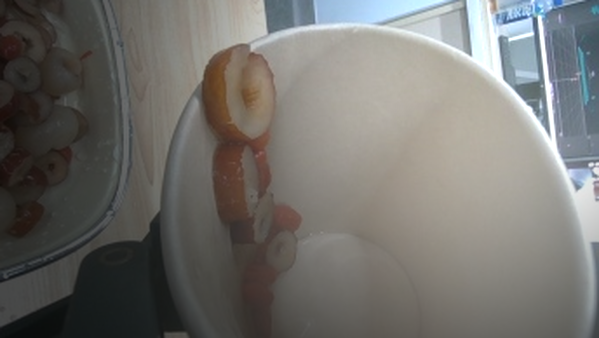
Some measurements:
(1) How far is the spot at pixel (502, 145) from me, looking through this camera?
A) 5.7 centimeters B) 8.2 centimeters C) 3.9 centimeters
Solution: B
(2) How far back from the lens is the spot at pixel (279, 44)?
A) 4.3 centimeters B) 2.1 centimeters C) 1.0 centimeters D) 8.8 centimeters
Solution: D
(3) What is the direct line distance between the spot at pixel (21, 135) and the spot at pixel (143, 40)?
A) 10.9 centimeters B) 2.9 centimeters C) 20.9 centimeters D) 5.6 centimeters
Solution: C
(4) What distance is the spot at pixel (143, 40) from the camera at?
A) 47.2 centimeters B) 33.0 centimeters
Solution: B
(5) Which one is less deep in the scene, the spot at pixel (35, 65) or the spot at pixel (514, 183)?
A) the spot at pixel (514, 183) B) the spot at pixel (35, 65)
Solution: A
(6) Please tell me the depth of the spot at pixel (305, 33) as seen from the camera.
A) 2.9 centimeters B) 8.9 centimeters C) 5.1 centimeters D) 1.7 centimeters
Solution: B
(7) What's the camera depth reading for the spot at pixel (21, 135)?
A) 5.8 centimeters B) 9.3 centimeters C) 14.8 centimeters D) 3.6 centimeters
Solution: C
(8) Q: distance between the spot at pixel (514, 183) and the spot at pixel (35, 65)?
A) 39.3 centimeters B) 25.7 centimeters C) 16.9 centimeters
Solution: C
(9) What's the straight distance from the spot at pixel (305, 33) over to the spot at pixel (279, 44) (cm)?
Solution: 0.7 centimeters.
